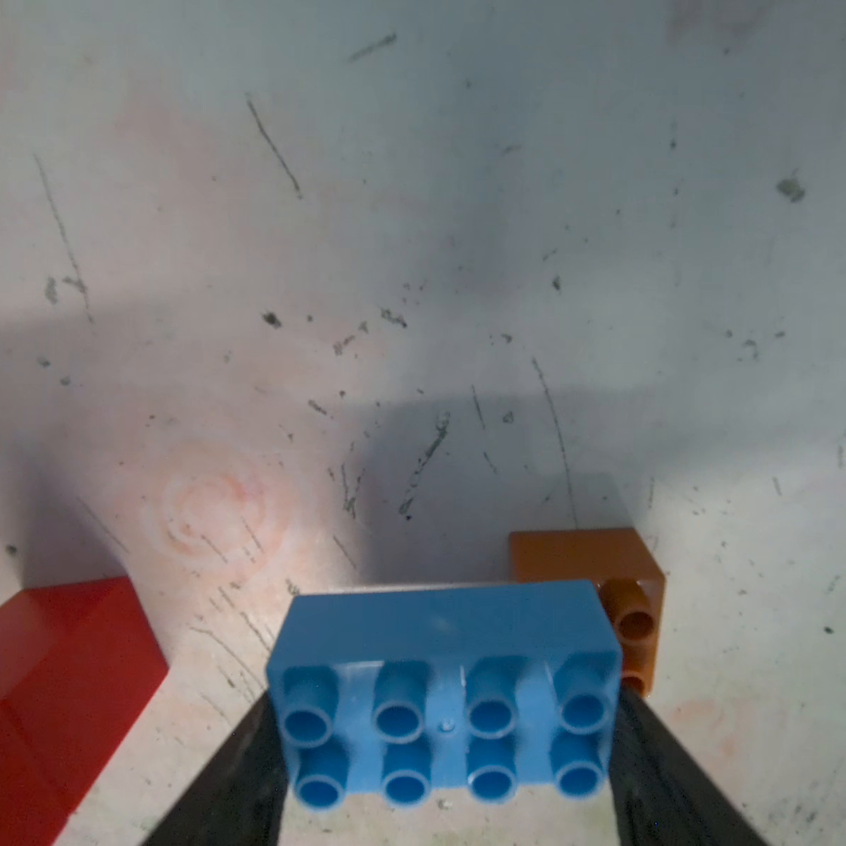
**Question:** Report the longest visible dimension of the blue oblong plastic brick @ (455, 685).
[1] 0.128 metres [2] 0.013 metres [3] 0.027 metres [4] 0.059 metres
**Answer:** 4

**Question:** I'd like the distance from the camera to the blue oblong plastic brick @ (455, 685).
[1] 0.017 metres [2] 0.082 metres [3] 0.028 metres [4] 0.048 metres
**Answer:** 2

